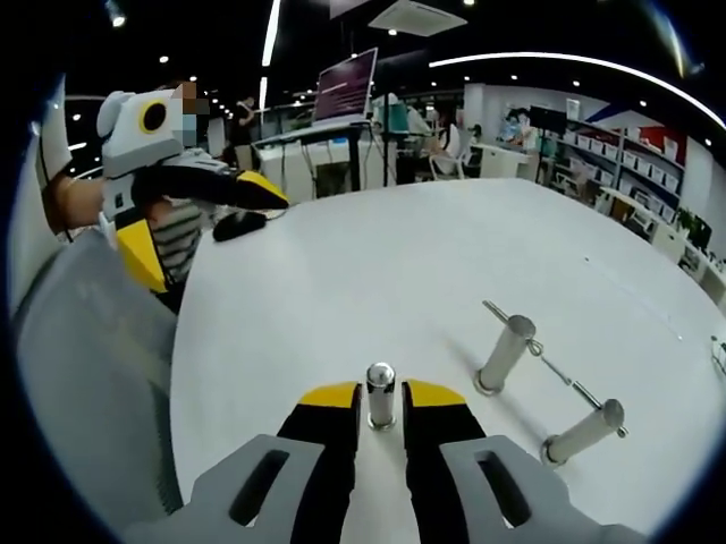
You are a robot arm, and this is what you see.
Q: What's the distance from my viewpoint to point column 437, row 292? Reply in plain English.
A: It's roughly 24.5 cm from the lens.
Q: the depth at point column 310, row 401? Reply in plain English.
A: 8.2 cm from the camera.
Q: Which object, point column 250, row 371 or point column 352, row 399, has more distance to the camera? Reply in plain English.
A: Point column 250, row 371, by depth.
Q: How far from the camera would you say point column 242, row 406 is? Reply in plain English.
A: Roughly 13.7 cm from the viewpoint.
Q: distance from camera to point column 537, row 300? Reply in plain English.
A: Maybe 22.6 cm.
Q: Looking at this photo, what's the depth of point column 204, row 295? Reply in plain English.
A: Point column 204, row 295 sits about 24.1 cm away.
Q: what's the real distance point column 437, row 292 to point column 537, row 300
Reply in plain English.
A: 11.9 cm
